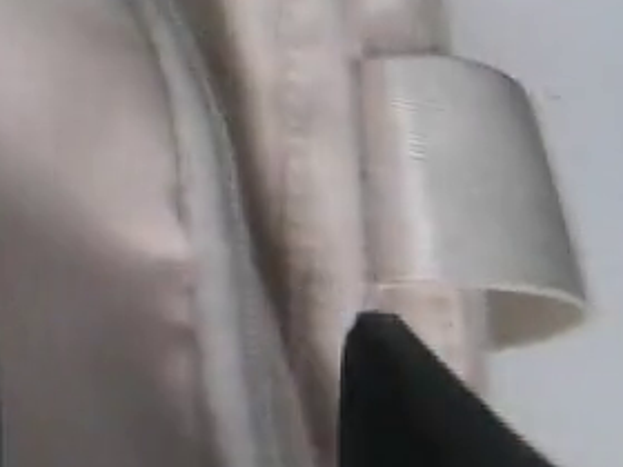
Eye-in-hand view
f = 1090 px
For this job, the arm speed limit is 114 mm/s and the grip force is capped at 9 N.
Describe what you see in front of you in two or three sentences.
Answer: I see a close-up of a pale pinkish fabric item with a lighter strip running along it and a looped tab sticking out on the right. It is against a plain, pale background. A dark gripper finger reaches in from the bottom edge, and the view is somewhat blurry.
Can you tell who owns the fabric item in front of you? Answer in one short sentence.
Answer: No, I can't tell who owns it from this photo.
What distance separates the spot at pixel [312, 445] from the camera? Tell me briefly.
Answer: The depth is 17.7 cm.
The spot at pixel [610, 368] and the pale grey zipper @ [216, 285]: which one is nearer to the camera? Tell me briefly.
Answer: I'd say the pale grey zipper @ [216, 285].
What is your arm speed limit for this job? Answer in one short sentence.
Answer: My arm speed limit is 114 mm/s.
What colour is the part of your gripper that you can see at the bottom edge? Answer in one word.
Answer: Black
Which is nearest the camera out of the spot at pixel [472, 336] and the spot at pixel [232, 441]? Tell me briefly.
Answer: The spot at pixel [232, 441].
